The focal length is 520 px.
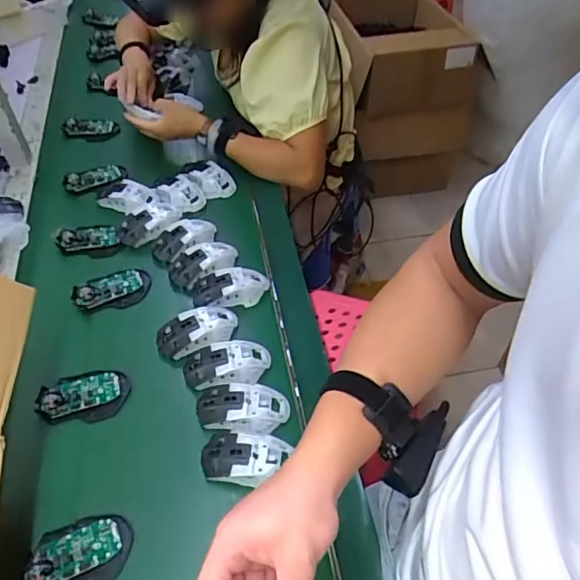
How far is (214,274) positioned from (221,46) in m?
0.471

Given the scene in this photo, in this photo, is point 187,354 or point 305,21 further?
point 305,21

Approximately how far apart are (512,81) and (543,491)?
5.548 ft

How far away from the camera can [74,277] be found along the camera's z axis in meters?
0.823

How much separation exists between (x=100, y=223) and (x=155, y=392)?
0.351 meters

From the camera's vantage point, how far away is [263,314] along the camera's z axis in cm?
82.4

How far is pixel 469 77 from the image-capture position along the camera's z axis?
1619mm

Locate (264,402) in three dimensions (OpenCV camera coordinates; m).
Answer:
(-0.032, 0.144, 0.665)

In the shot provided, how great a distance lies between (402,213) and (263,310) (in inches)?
45.92

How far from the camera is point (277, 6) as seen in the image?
89.6 cm

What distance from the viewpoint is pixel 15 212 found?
2.995 feet

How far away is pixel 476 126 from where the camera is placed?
1.762 metres

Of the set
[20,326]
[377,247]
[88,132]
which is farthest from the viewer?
[377,247]

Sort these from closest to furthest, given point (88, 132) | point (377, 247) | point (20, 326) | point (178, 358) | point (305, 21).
point (20, 326)
point (178, 358)
point (305, 21)
point (88, 132)
point (377, 247)

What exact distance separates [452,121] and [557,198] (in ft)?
5.157

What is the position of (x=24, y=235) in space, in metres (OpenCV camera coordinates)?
(-0.447, -0.092, 0.878)

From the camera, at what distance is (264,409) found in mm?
656

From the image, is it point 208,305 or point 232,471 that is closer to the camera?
point 232,471

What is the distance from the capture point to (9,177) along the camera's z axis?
992 mm

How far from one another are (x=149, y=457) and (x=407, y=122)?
4.569ft

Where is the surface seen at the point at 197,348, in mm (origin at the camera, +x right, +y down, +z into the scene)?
(-128, 81, 722)

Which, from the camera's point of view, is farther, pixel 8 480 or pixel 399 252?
pixel 399 252

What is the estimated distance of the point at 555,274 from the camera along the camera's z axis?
0.939 feet
